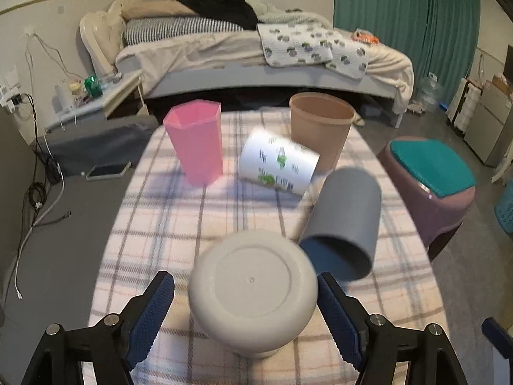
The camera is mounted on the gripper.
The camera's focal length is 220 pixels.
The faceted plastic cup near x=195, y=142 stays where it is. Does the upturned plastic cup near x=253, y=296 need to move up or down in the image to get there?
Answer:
up
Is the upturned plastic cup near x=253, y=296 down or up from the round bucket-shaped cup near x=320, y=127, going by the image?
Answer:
down
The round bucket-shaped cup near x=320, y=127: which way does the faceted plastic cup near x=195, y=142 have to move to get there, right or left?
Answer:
right
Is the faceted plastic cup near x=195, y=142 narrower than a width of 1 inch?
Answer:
Nope
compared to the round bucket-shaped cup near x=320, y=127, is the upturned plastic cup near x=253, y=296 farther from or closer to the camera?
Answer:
closer
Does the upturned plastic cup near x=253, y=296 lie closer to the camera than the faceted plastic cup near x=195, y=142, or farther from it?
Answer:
closer
